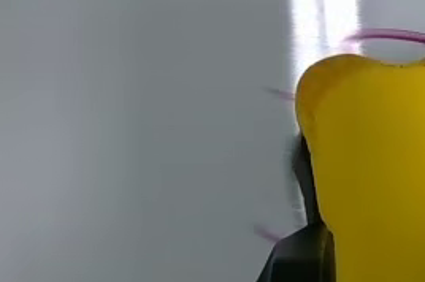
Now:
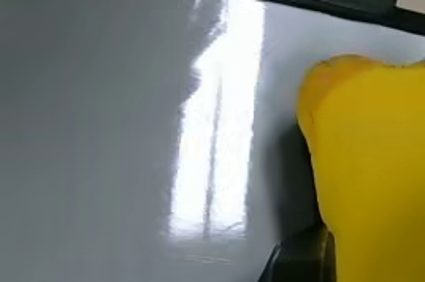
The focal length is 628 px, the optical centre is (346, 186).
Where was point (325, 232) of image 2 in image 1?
on the gripper
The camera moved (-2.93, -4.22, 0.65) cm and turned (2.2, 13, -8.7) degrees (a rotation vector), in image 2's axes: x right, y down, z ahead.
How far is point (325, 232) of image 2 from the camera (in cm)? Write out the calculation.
Match in image 1: it moves with the camera, so can't triangulate
Estimated depth ≈ 9.3 cm
